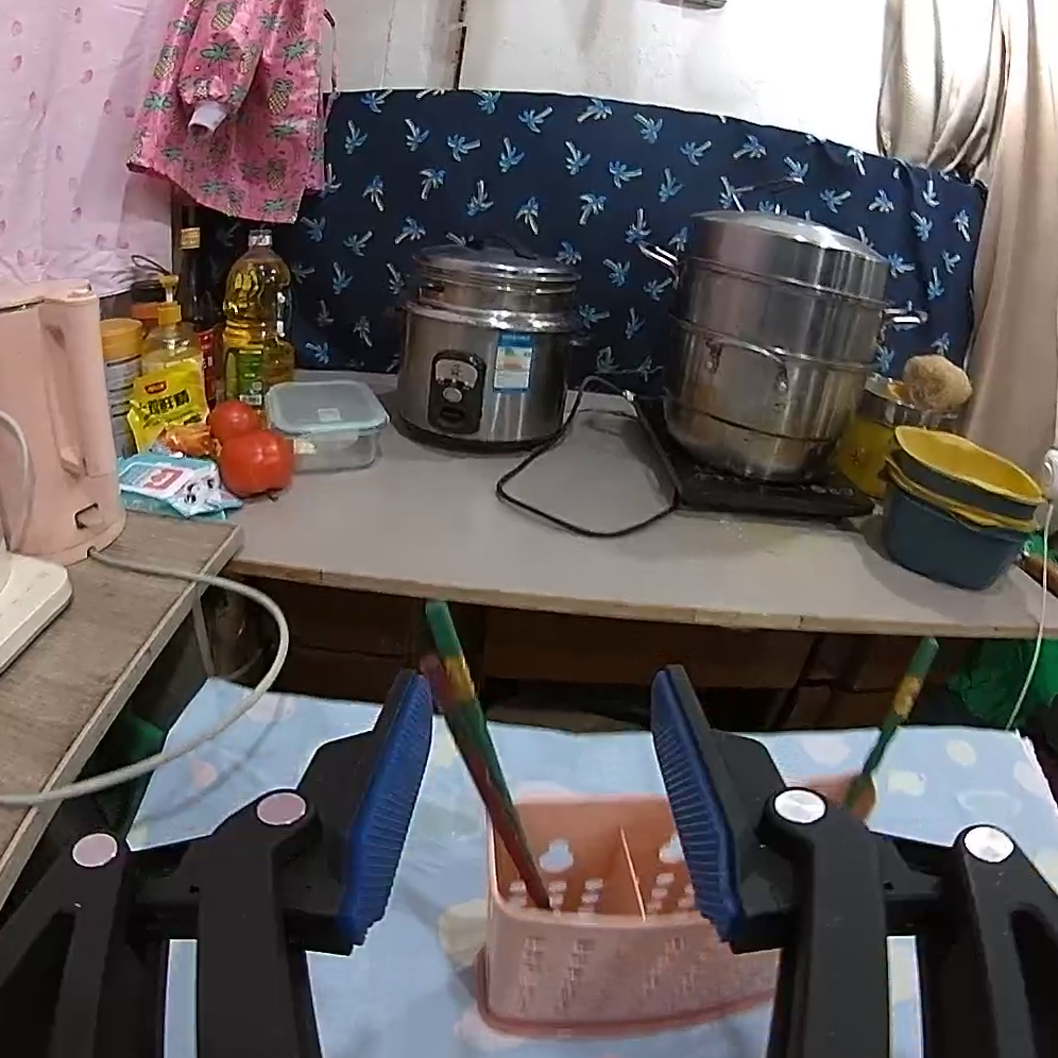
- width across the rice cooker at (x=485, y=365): 23cm
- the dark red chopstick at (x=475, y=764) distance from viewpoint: 24cm
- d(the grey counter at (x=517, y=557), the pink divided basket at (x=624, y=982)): 46cm
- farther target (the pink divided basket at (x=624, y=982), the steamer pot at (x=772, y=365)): the steamer pot
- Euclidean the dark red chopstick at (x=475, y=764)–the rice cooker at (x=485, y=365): 64cm
